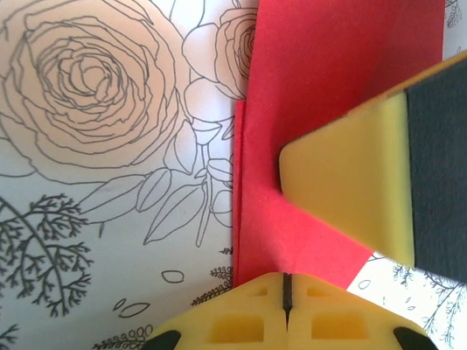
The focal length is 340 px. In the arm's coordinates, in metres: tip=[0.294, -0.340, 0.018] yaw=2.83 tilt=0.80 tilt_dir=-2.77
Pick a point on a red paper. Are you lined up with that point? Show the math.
Red paper: pixel (348, 25)
Where the gripper would land if it went straight down: (277, 286)
Offset right in the image ≈ 0.029 m
Offset up in the image ≈ 0.081 m
Image right, in the arm's axes = (cos(yaw), sin(yaw)) = (cos(2.83), sin(2.83)) = (-0.952, 0.307)
Image up, in the arm's axes = (-sin(yaw), cos(yaw)) = (-0.307, -0.952)
Move = offset right × image right + offset up × image up = 0.029 × (-0.952, 0.307) + 0.081 × (-0.307, -0.952) = (-0.052, -0.068) m
New position = tip + move = (0.294, -0.340) + (-0.052, -0.068) = (0.242, -0.408) m
Length of the move = √((-0.052)² + (-0.068)²) = 0.086 m
Lined up (within 0.02 m)? 0.086 ≥ 0.02, so no
